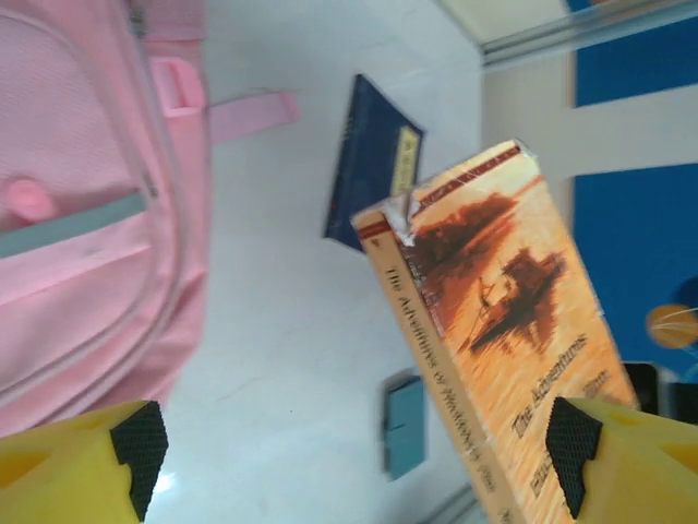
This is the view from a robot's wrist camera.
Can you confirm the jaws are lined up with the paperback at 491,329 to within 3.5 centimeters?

no

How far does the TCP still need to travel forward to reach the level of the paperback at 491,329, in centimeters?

approximately 7.6 centimeters

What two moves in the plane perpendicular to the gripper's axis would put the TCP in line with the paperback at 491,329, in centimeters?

right 5.5 centimeters; down 2.8 centimeters

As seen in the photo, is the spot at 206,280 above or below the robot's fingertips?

above

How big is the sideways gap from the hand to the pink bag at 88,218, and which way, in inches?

left 4.6 inches

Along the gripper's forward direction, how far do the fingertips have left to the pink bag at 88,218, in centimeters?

approximately 10.8 centimeters

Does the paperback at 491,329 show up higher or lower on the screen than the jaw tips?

higher

